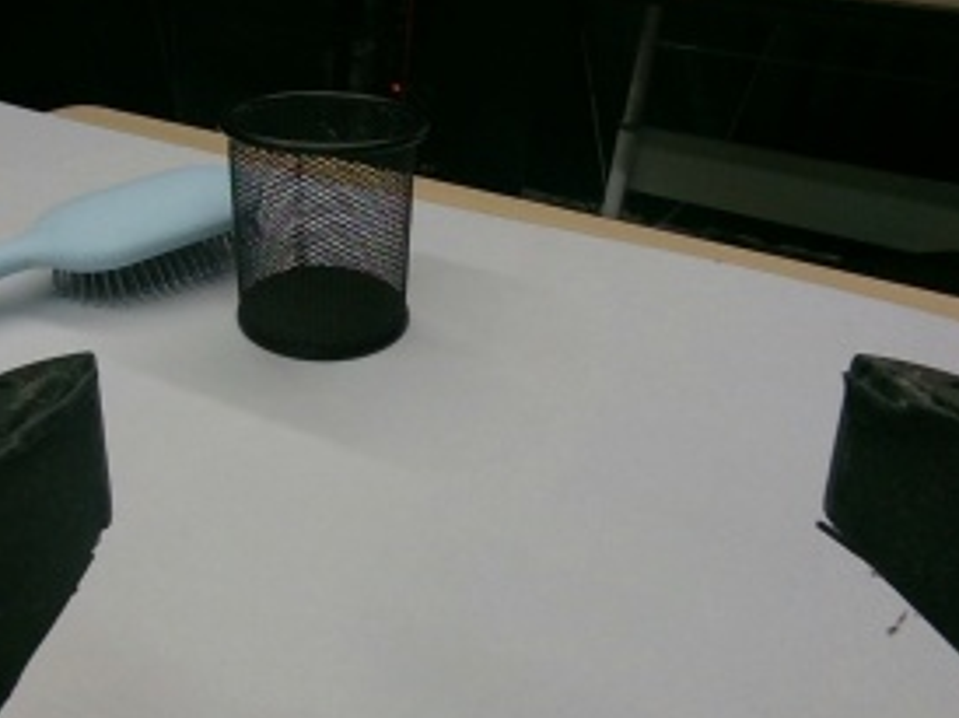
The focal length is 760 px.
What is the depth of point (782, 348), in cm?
37.7
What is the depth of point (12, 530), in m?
0.07
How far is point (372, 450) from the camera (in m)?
0.29
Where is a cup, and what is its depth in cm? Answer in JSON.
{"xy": [323, 148], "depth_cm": 28.9}
